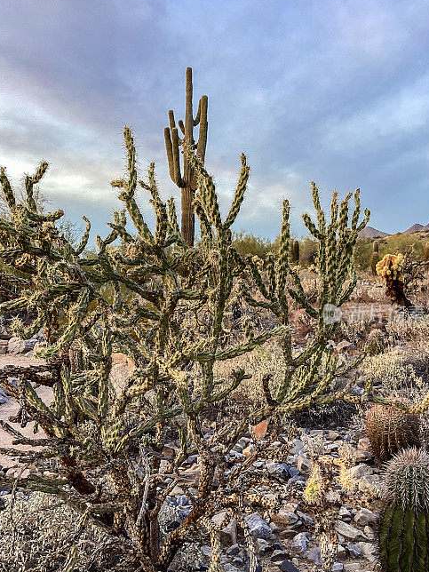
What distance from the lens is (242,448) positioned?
530 centimetres

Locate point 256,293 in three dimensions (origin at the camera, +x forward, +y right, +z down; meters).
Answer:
(13.06, 1.07, 0.20)

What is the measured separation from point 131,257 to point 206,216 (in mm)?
390

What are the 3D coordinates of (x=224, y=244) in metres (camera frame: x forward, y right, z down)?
(2.20, 0.04, -0.18)

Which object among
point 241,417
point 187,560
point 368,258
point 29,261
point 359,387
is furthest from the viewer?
point 368,258

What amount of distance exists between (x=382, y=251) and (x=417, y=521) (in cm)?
2937

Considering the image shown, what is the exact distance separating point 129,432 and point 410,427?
139 inches

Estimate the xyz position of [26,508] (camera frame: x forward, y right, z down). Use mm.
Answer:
(3158, -1202, 1420)

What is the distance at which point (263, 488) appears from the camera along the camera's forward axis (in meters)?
4.19

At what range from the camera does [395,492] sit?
285cm

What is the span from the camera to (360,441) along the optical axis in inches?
211

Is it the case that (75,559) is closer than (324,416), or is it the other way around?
(75,559)

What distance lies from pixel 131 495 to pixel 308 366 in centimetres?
111

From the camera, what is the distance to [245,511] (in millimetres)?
2412

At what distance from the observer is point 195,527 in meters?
2.48

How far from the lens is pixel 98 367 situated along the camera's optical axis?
2.42 metres

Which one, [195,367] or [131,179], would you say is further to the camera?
[195,367]

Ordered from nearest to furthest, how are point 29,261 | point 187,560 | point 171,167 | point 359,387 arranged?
point 29,261
point 187,560
point 359,387
point 171,167

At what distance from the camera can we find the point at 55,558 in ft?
8.07

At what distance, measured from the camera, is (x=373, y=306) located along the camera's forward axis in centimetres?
1244

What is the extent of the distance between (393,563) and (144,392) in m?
1.71

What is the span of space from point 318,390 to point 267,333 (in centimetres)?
42
